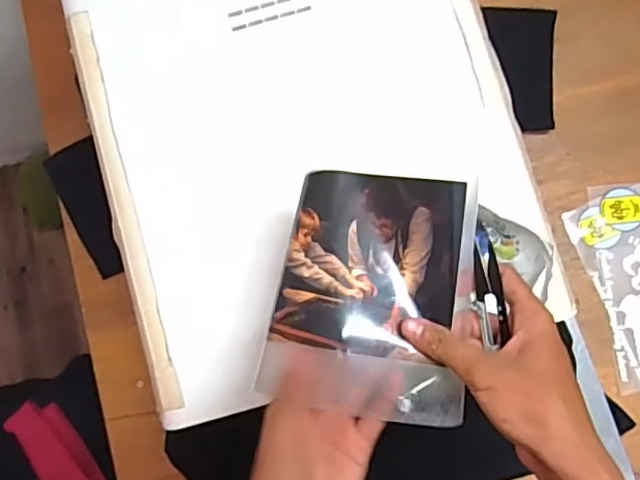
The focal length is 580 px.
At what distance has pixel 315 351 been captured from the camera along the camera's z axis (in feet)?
1.344

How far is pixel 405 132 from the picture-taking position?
576 millimetres

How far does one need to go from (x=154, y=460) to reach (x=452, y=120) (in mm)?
529

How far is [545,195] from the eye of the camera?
0.730m

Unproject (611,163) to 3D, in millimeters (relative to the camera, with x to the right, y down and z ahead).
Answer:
(366, -95, 722)

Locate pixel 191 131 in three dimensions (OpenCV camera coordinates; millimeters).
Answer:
(-128, -108, 579)

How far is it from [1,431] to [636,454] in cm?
86.2

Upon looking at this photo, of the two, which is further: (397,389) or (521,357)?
(397,389)

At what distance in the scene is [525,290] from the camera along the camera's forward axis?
39.8 cm

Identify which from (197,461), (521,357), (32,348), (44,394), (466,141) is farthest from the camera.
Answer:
(32,348)

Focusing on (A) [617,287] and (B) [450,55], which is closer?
(B) [450,55]

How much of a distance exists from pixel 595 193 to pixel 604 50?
0.613 feet

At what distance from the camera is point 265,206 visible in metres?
0.588

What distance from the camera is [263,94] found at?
23.03 inches

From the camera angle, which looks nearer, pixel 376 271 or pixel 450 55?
pixel 376 271

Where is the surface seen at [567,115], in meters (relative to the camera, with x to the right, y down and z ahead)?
(0.312, -0.158, 0.728)

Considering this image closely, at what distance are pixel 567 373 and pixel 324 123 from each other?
33.6 cm

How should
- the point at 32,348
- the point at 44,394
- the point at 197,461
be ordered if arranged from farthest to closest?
1. the point at 32,348
2. the point at 44,394
3. the point at 197,461

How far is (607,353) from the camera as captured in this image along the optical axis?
686 mm

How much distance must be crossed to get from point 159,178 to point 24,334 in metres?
1.190

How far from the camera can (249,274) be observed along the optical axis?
57.3cm

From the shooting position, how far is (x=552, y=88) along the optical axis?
0.730 meters

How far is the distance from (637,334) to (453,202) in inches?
16.61
